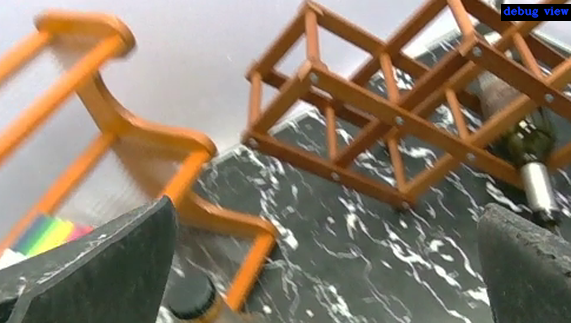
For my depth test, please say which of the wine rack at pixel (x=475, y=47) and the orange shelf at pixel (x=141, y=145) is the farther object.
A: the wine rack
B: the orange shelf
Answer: B: the orange shelf
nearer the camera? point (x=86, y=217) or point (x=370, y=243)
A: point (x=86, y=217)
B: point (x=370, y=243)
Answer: A: point (x=86, y=217)
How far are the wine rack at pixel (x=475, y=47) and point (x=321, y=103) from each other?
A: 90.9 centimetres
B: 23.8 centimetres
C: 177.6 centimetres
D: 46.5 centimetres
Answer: B: 23.8 centimetres
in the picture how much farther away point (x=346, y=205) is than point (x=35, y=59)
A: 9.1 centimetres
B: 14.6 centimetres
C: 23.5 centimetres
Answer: B: 14.6 centimetres
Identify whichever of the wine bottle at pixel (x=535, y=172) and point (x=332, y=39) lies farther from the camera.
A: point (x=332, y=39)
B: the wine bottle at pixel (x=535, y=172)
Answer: A: point (x=332, y=39)
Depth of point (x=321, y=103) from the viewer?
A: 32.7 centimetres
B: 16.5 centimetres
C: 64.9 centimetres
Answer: C: 64.9 centimetres
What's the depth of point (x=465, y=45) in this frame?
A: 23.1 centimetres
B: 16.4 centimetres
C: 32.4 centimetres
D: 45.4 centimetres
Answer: D: 45.4 centimetres
